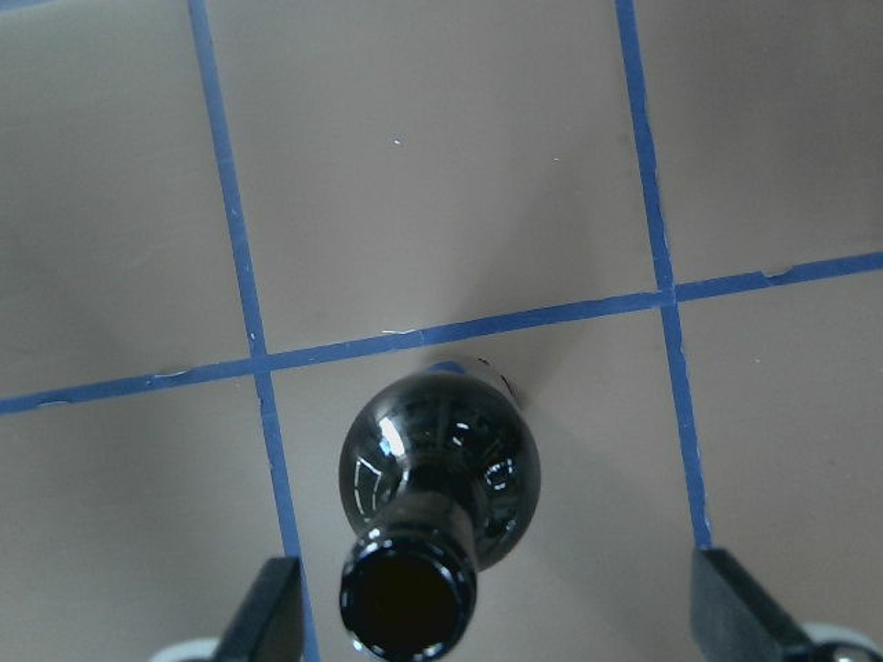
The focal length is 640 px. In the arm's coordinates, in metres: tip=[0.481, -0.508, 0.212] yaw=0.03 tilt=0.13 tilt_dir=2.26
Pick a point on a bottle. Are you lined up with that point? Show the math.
Bottle: at (439, 462)
Where the gripper would land: (494, 518)
Error right in the picture ≈ -0.016 m
Error up in the picture ≈ 0.019 m
Picture right, in the arm's axes = (cos(yaw), sin(yaw)) = (cos(0.03), sin(0.03)) = (1.000, 0.030)
Picture up, in the arm's axes = (-sin(yaw), cos(yaw)) = (-0.030, 1.000)
Move = error right × picture right + error up × picture up = -0.016 × (1.000, 0.030) + 0.019 × (-0.030, 1.000) = (-0.017, 0.019) m
Goal = tip + move = (0.481, -0.508) + (-0.017, 0.019) = (0.464, -0.489) m
Length of the move = √((-0.017)² + 0.019²) = 0.025 m
Lined up (within 0.02 m)? 0.025 ≥ 0.02, so no
